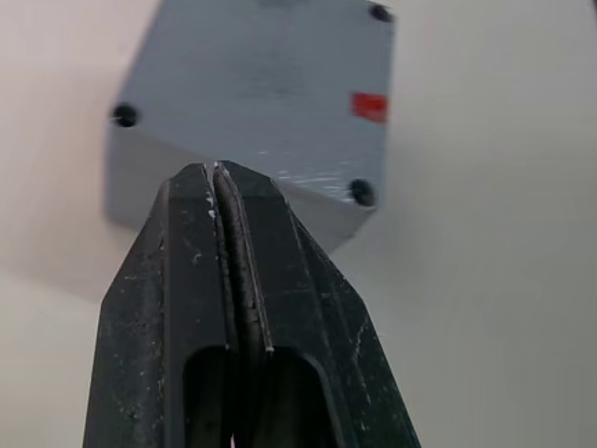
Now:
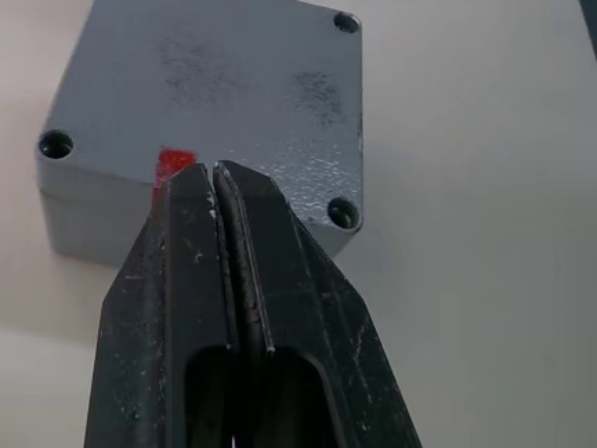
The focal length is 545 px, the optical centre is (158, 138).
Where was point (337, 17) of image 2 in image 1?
[375, 8]
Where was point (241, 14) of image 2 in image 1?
[291, 5]
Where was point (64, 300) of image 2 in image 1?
hidden
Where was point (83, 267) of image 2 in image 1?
hidden
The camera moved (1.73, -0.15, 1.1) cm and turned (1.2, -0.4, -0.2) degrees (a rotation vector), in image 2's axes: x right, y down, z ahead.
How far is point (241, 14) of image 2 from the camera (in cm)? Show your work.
Match in image 1: (291, 5)
Lens distortion: small
Without the rotation = (291, 5) rotated by (-1.2, 0.4, 0.2) degrees = (295, 17)
Disparity in x = 295 − 241 = 54 px
Pixels from centre = 295 − 158 = 137 px
Depth = (focal length × move right − pixels from centre × move ahead) / disparity = (545 × 1.73 − 137 × 1.1) / 54 = (942.85 − 150.7) / 54 = 792.15 / 54 = 14.7 cm
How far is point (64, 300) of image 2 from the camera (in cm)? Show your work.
Match in image 1: hidden, so can't triangulate
Estimated depth ≈ 14.0 cm
